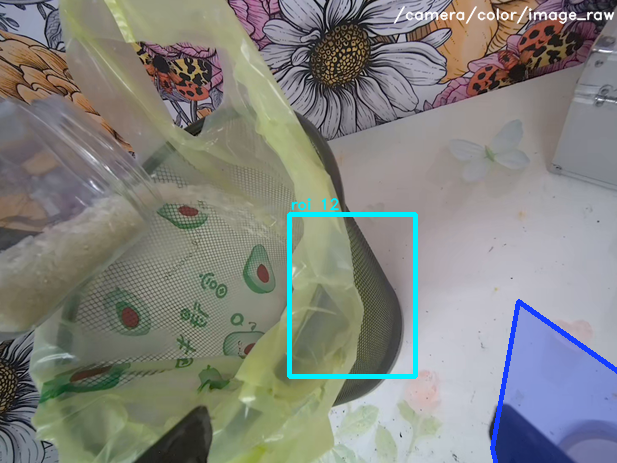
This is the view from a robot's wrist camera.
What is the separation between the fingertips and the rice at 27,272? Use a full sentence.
The Euclidean distance from the gripper fingertips to the rice at 27,272 is 18.6 cm.
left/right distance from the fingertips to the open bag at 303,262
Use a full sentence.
The lateral offset of the open bag at 303,262 from the gripper fingertips is 2.5 cm left.
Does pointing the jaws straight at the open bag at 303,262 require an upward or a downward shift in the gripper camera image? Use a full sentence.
From the wrist cam's viewpoint, getting the tool on the open bag at 303,262 means going up.
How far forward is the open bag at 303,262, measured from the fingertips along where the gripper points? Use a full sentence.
Along the tool axis, the open bag at 303,262 sits beyond the tool tip by 6.4 cm.
